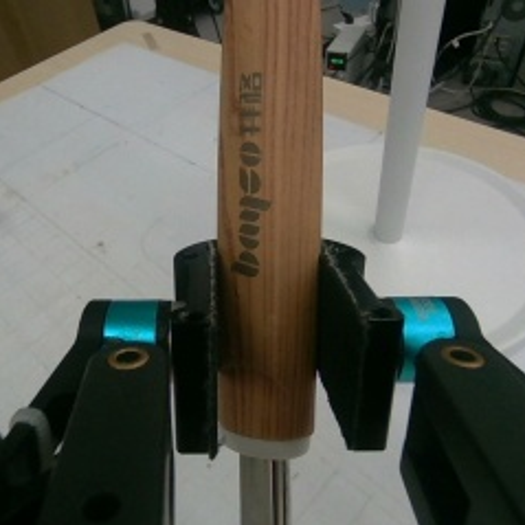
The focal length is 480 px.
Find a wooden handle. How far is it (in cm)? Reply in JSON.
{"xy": [271, 49], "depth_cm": 8.9}
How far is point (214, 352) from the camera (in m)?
0.077
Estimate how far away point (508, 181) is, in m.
0.337
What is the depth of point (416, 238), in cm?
31.9
